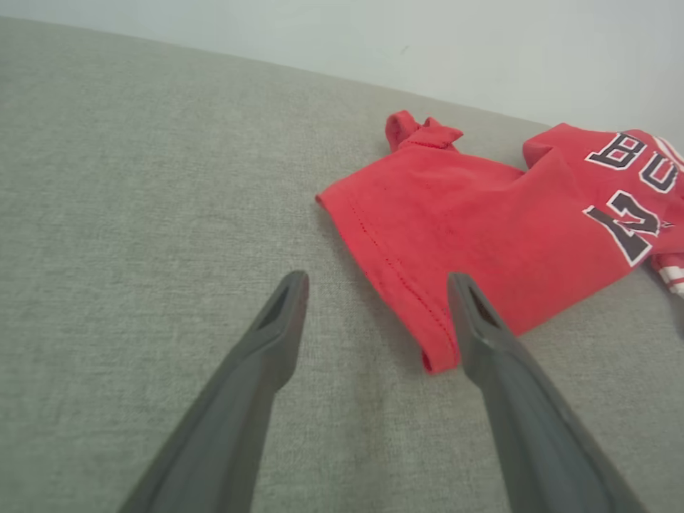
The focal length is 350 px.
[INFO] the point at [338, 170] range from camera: 9.1 in
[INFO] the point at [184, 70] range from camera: 11.1 in
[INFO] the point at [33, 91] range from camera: 8.8 in
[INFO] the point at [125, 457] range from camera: 4.5 in
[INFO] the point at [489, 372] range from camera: 3.0 in
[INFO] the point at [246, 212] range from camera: 7.4 in
